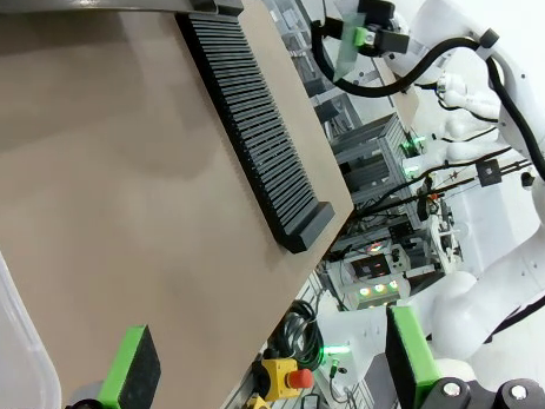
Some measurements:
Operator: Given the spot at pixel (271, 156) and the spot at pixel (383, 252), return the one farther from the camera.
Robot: The spot at pixel (383, 252)
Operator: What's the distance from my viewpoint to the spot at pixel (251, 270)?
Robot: About 25.1 inches
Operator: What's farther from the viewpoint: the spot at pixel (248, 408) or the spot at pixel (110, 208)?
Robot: The spot at pixel (248, 408)
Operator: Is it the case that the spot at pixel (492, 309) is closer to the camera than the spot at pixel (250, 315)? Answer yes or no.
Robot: No
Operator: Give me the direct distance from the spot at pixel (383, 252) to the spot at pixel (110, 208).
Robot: About 103.0 inches
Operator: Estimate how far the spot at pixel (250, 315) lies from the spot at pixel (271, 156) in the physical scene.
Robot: About 11.4 inches
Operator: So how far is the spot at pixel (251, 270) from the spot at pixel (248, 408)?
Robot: About 10.6 inches
